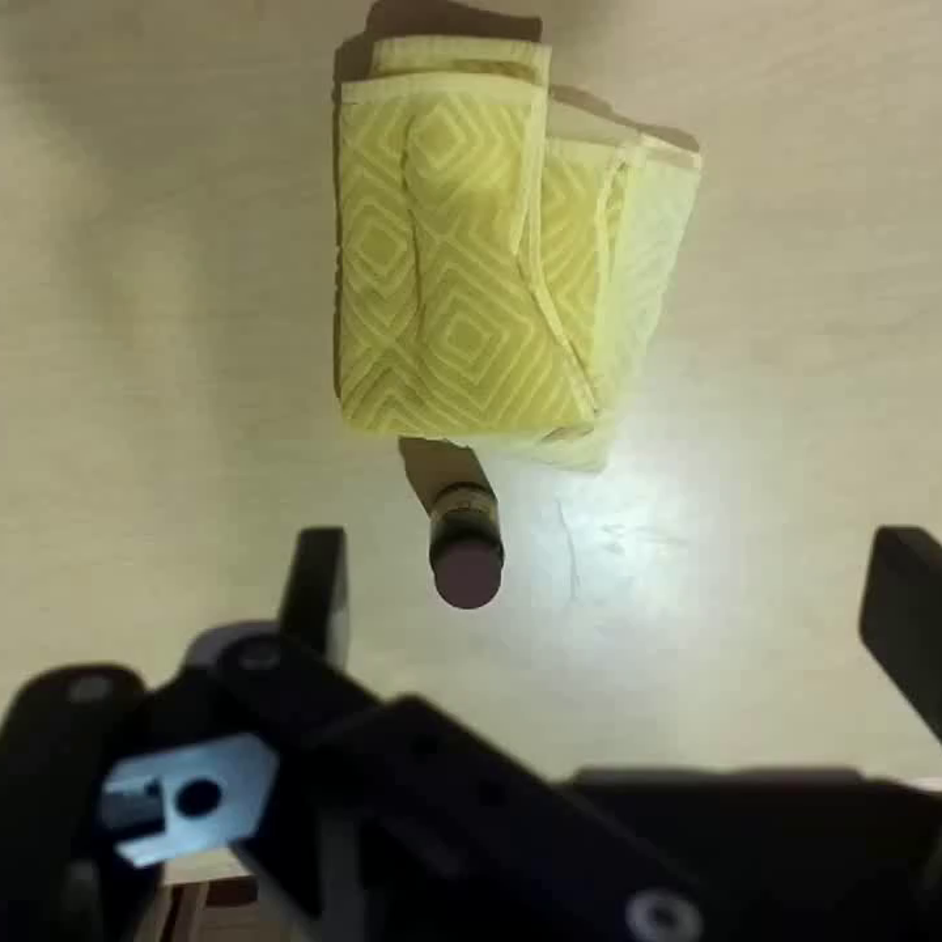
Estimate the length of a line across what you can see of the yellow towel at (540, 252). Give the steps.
Real span ≈ 19.5 cm
Opposite edges: (340, 218), (669, 275)
Apparent span = √((669 − 340)² + (275 − 218)²) = 334 px
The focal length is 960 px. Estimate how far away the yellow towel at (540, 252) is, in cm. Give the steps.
Distance from the camera = focal length × real span / apparent span = 960 × 19.5 / 334 = 56.0 cm
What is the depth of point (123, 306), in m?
0.597
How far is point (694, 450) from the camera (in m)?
0.634
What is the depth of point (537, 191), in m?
0.531
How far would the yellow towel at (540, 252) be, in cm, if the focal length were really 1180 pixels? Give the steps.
Distance from the camera = focal length × real span / apparent span = 1180 × 19.5 / 334 = 68.9 cm
